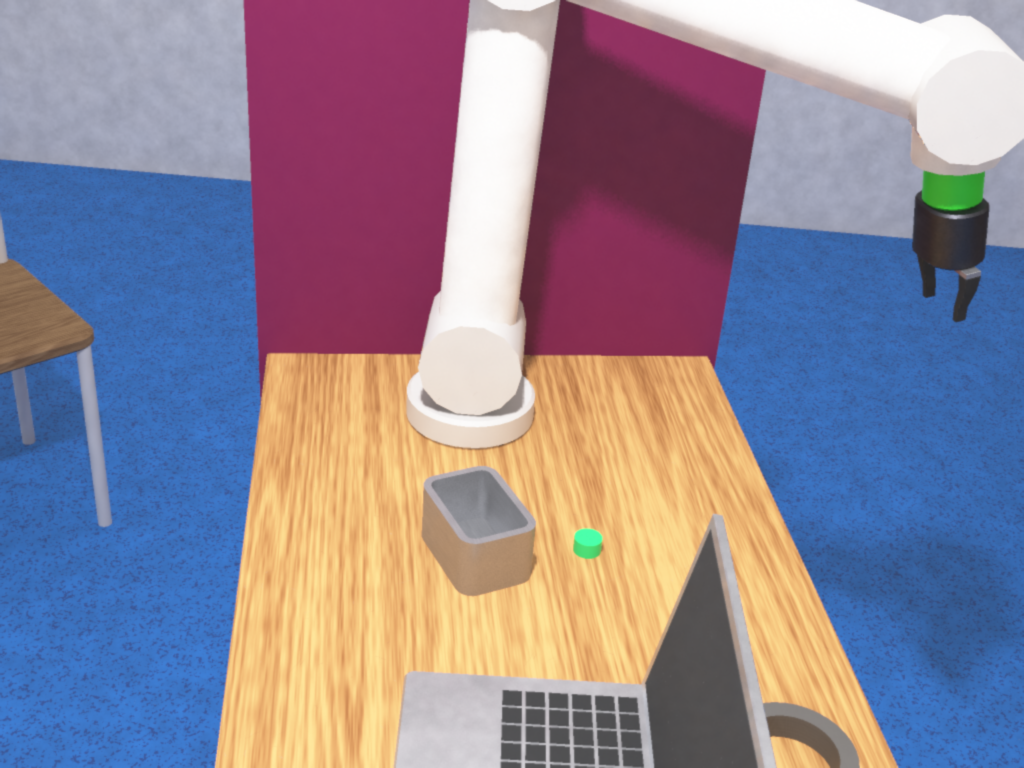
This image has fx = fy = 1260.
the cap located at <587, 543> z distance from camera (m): 1.21
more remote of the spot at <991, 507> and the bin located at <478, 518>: spot at <991, 507>
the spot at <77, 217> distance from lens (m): 3.96
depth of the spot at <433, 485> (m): 1.20
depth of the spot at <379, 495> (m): 1.28
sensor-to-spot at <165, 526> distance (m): 2.68
